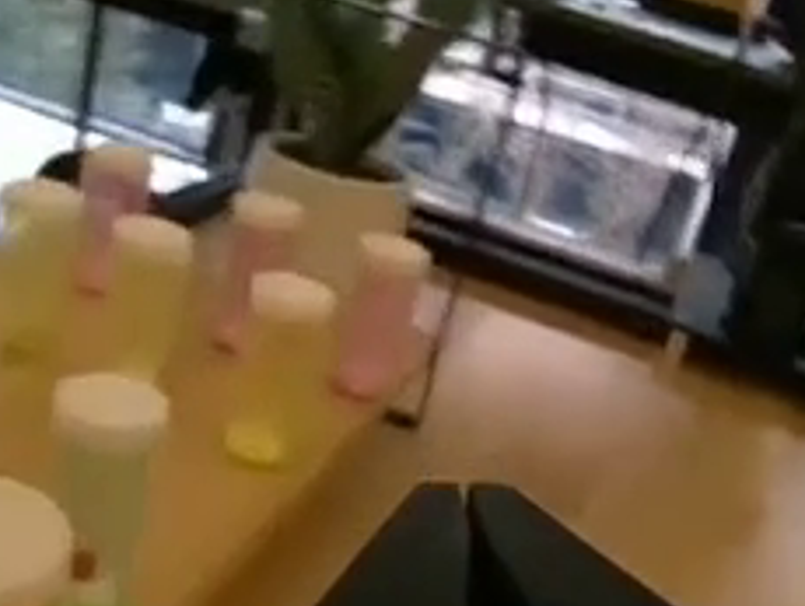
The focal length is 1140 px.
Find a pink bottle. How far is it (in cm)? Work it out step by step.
Position in the image: (390, 278)
Edges: (367, 396), (394, 237)
Apparent size = √((394 - 367)² + (396 - 237)²) = 161 px
Actual size ≈ 6.4 cm
Depth = focal length × actual size / apparent size = 1140 × 6.4 / 161 = 45.3 cm
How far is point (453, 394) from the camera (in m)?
0.561
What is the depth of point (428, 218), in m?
0.788
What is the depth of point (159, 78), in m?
3.029
